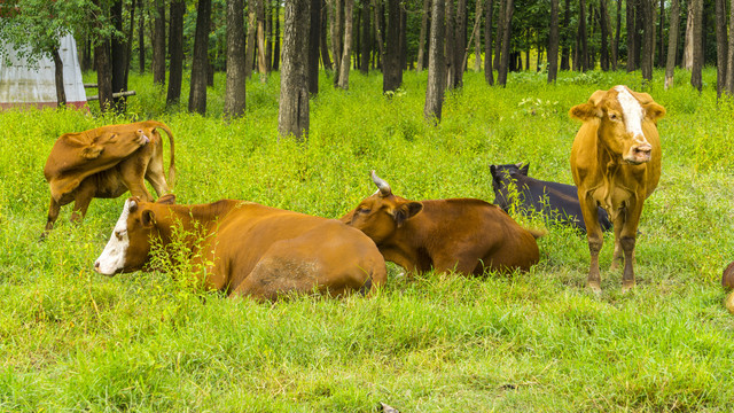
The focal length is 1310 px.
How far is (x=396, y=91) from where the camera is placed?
134ft

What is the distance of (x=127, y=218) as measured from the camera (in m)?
10.6

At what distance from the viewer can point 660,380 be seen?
7.00m

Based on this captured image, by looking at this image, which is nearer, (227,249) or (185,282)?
(185,282)

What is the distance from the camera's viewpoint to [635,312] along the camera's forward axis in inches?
379

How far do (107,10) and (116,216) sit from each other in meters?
19.3

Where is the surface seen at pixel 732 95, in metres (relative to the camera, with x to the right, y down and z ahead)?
(8.48, -2.57, 30.31)

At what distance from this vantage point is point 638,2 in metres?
70.7

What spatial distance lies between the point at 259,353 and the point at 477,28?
45.9m

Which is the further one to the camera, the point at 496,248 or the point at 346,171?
the point at 346,171

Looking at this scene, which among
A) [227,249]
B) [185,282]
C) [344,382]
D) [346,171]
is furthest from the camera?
[346,171]

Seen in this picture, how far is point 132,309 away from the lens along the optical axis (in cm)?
909

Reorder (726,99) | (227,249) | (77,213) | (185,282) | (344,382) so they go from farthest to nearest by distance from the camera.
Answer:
(726,99)
(77,213)
(227,249)
(185,282)
(344,382)

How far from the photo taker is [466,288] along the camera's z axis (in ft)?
34.7

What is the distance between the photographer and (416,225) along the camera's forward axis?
38.9 ft

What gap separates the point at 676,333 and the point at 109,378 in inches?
140

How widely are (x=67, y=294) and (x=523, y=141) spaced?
14.0 m

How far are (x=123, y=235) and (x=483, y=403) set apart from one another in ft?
14.4

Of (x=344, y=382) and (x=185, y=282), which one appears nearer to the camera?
(x=344, y=382)

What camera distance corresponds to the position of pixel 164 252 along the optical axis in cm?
1061

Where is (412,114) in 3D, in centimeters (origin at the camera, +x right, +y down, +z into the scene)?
(102, -207, 2934)

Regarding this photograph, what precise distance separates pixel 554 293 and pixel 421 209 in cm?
151

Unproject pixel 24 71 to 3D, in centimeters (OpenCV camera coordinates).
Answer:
(-1058, -417, 4037)
